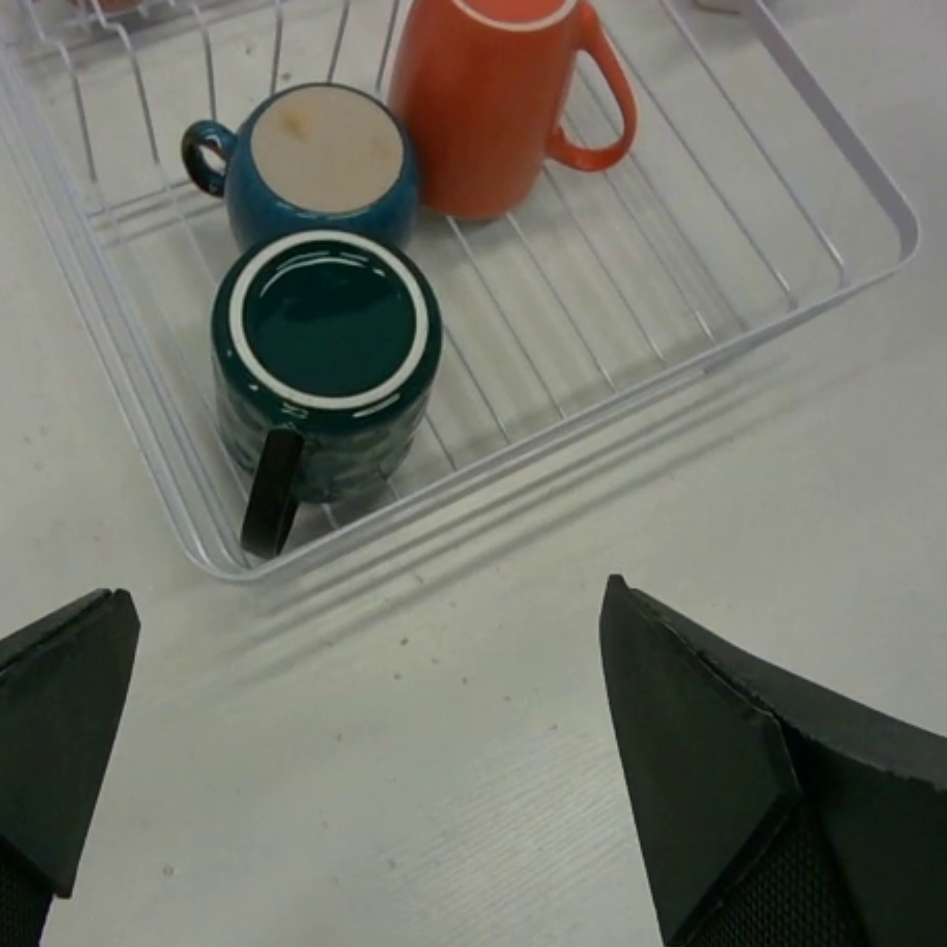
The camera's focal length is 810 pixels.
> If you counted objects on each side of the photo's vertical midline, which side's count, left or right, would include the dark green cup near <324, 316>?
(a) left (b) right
(a)
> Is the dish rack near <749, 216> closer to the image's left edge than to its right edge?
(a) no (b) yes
(a)
